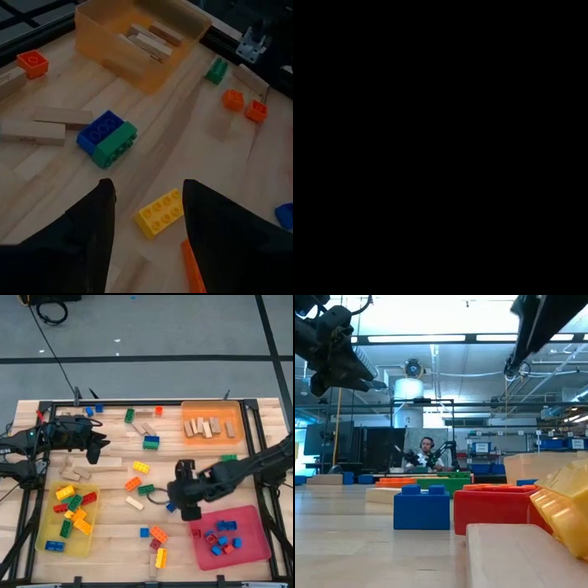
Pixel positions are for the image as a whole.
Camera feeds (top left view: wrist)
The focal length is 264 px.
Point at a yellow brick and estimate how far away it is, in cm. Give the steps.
Pixel: (160, 213)
Edge pixels: (153, 200), (169, 225)
Apparent size = √((169 - 153)² + (225 - 200)²) = 30 px
Real size ≈ 3.2 cm
Depth = focal length · real size / apparent size = 264 · 3.2 / 30 = 28.2 cm
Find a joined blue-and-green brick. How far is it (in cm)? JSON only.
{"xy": [107, 138], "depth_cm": 32.5}
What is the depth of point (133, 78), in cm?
44.4
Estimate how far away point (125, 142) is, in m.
0.34
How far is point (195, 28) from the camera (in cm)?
58.6
